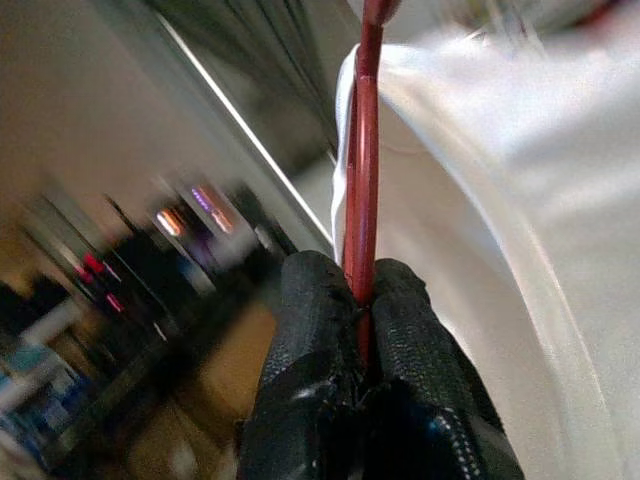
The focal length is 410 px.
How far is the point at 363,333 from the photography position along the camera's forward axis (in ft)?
0.243

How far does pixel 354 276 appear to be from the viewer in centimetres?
8.0

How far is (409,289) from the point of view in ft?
0.263

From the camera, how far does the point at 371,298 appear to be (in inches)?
3.17
